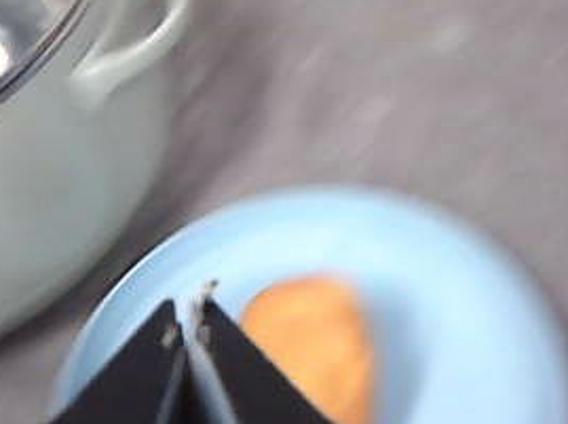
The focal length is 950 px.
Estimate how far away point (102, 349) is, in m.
0.416
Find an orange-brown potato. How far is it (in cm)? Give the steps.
Position in the image: (305, 321)
Edges: (276, 286), (372, 389)
Size in pixels = sqrt((372 - 276)**2 + (389 - 286)**2) = 141 px
Physical size ~ 5.2 cm
Depth = focal length * physical size / size in pixels = 950 * 5.2 / 141 = 35.0 cm
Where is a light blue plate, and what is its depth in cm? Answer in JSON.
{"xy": [478, 397], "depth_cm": 37.5}
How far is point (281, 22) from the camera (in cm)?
56.3
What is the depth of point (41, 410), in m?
0.423
